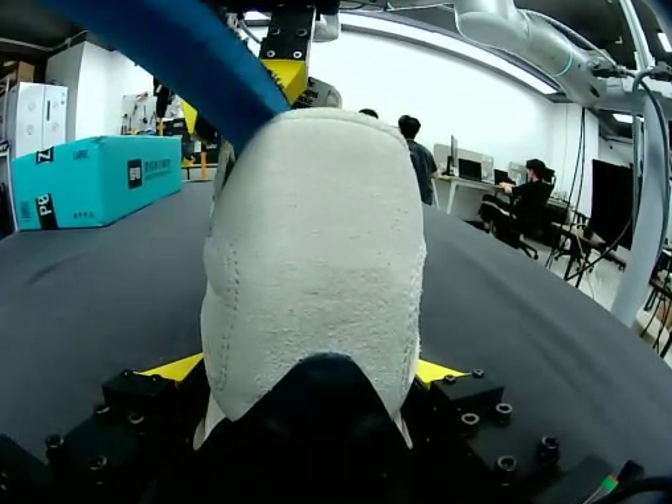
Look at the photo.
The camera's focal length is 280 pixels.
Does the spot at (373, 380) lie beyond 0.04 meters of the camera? Yes.
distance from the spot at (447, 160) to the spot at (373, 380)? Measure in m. 3.55 meters.
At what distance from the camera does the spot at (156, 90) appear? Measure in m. 1.90 meters.
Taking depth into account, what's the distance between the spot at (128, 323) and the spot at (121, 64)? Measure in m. 4.22 meters.
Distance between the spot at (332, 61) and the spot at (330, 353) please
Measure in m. 3.49 meters.
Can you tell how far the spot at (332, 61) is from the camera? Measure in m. 2.73 meters.
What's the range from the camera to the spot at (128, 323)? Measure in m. 0.15 meters.
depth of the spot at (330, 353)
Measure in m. 0.07 meters.
